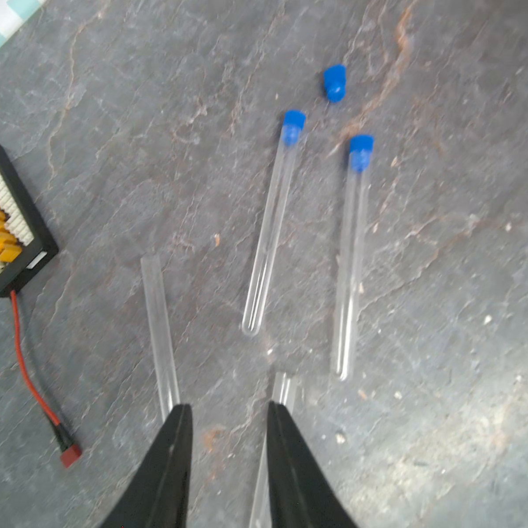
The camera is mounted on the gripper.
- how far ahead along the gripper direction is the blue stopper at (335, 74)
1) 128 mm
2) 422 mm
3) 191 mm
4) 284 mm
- 3
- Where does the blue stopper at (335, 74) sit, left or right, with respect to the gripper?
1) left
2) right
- 2
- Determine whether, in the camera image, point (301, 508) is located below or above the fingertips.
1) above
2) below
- 2
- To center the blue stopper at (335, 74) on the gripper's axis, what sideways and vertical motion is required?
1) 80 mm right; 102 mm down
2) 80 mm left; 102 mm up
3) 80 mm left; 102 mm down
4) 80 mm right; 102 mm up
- 4
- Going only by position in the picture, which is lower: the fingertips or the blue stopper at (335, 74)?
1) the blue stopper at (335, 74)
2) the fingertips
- 2
